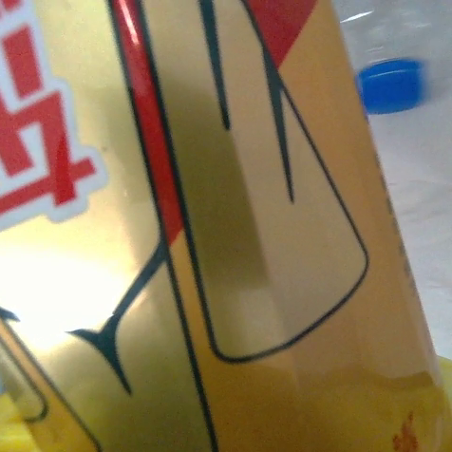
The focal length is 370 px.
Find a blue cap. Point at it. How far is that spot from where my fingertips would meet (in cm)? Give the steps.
Where the fingertips would meet: at (265, 369), depth ≈ 9.3 cm
Blue cap: at (391, 84), depth ≈ 16.7 cm
Forward = object depth - fingertip depth = 16.7 - 9.3 = 7.4 cm
Right of the fingertips ≈ 5.8 cm
Down from the fingertips ≈ -10.0 cm
Total distance = sqrt(forward^2 + right^2 + down^2) = sqrt(7.4^2 + 5.8^2 + (-10.0)^2) = 13.7 cm
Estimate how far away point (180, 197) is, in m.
0.05
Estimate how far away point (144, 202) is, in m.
0.05
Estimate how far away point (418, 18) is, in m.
0.19
